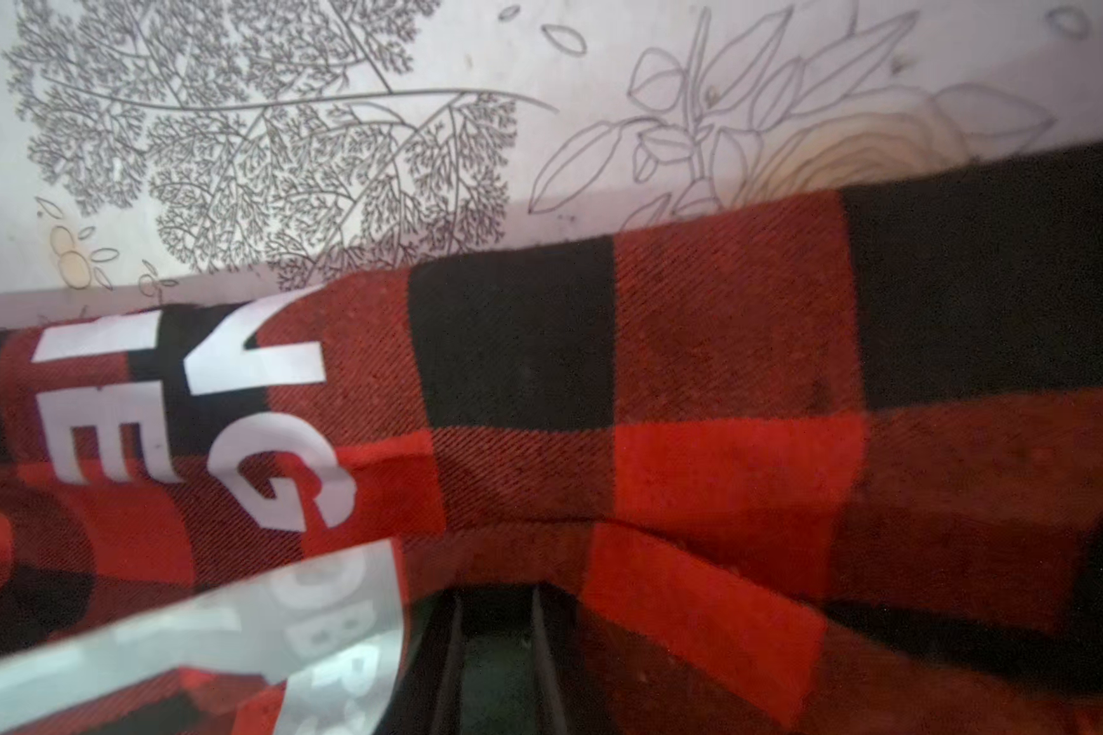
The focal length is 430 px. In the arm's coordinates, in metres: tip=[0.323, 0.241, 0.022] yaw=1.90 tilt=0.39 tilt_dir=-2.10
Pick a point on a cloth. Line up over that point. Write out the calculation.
Cloth: pixel (764, 424)
Where the gripper would land: (493, 615)
Offset right in the picture ≈ 0.047 m
Offset up in the picture ≈ 0.046 m
Picture right, in the arm's axes = (cos(yaw), sin(yaw)) = (cos(1.90), sin(1.90)) = (-0.323, 0.946)
Picture up, in the arm's axes = (-sin(yaw), cos(yaw)) = (-0.946, -0.323)
Move = offset right * picture right + offset up * picture up = 0.047 * (-0.323, 0.946) + 0.046 * (-0.946, -0.323) = (-0.059, 0.030) m
Goal = tip + move = (0.323, 0.241) + (-0.059, 0.030) = (0.264, 0.271) m
Distance to move = sqrt((-0.059)^2 + 0.030^2) = 0.066 m
Already lined up (within 0.02 m)? 0.066 >= 0.02, so no
